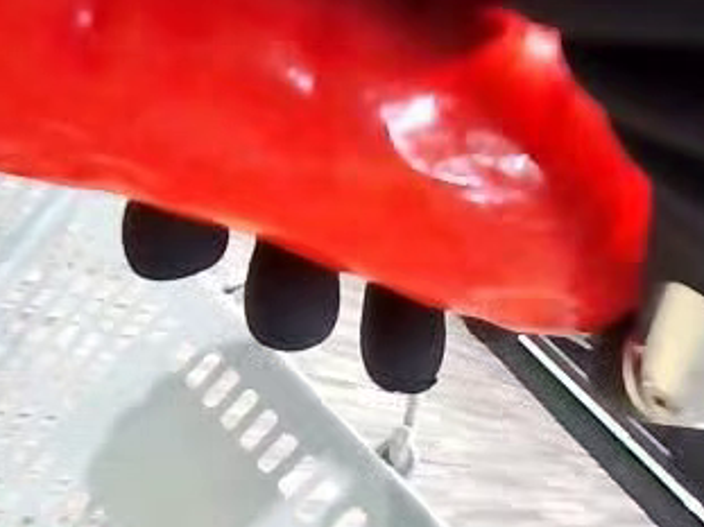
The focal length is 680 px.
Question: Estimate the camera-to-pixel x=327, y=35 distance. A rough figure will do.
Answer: About 8 centimetres

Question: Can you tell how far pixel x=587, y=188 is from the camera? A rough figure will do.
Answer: About 9 centimetres

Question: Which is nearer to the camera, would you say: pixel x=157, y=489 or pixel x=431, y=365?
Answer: Pixel x=431, y=365

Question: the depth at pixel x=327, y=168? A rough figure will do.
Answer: About 8 centimetres

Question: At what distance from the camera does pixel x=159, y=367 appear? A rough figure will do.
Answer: About 33 centimetres

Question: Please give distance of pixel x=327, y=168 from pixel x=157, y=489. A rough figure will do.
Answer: About 27 centimetres

